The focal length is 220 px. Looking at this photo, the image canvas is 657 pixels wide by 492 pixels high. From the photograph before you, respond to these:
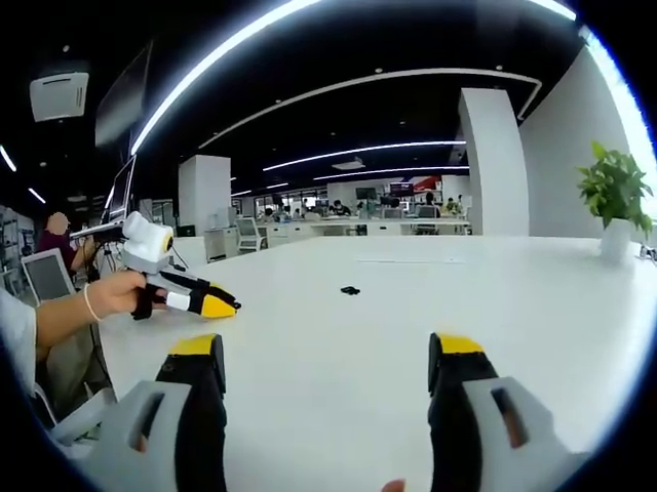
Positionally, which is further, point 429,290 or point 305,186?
point 305,186

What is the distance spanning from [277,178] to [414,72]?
3.964 meters

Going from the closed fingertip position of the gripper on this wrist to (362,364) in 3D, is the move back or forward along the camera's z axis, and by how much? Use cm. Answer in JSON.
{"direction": "forward", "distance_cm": 4.2}

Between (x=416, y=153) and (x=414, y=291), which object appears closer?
(x=414, y=291)

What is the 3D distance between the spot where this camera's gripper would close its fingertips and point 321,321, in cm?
13.8

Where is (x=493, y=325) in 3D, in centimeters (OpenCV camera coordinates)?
(19.2, 9.3, 18.5)

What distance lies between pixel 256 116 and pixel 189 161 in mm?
2693

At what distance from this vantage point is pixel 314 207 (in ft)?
16.250

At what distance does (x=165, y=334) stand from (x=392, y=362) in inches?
10.61

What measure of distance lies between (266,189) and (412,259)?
517.3 centimetres

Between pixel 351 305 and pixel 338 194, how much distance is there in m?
4.741

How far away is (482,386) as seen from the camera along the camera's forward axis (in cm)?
4.7

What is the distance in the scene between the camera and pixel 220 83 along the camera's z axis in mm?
2054

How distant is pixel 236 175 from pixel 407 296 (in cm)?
605.1

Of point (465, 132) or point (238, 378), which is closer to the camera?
point (238, 378)

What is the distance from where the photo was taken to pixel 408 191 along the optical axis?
186.55 inches

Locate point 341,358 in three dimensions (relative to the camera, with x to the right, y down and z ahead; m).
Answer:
(0.012, 0.104, 0.181)

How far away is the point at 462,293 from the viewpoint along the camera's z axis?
29.0cm

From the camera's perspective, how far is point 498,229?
215.7 cm

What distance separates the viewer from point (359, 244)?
0.877 meters

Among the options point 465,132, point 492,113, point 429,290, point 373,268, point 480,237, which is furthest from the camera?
point 465,132

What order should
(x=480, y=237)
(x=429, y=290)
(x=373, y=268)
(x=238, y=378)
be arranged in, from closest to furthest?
(x=238, y=378) → (x=429, y=290) → (x=373, y=268) → (x=480, y=237)

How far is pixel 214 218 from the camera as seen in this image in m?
4.501

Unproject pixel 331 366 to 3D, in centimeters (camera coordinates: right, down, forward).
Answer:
(0.3, 10.7, 17.0)

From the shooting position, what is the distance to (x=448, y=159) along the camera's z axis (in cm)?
444.4

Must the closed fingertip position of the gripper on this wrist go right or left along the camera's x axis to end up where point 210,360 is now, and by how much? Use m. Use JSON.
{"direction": "left", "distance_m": 0.062}

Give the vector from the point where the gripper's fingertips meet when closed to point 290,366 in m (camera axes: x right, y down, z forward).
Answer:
(-0.045, 0.053, 0.044)
